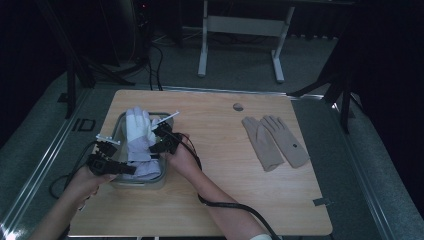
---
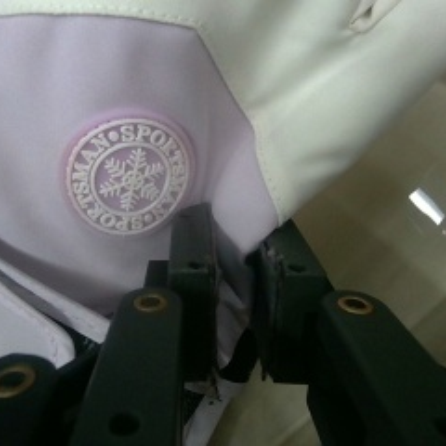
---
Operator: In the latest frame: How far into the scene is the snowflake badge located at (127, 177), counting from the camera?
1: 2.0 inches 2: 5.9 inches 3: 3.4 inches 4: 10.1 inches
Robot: 3
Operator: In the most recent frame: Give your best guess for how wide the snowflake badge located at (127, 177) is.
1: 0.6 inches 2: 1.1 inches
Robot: 2
